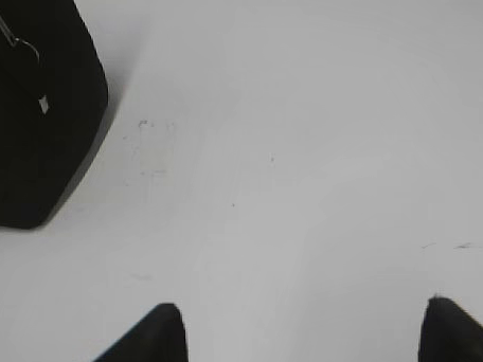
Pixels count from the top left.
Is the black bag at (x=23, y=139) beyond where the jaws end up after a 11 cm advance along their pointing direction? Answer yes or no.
Yes
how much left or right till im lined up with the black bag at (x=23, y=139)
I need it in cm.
Left 18.3 cm
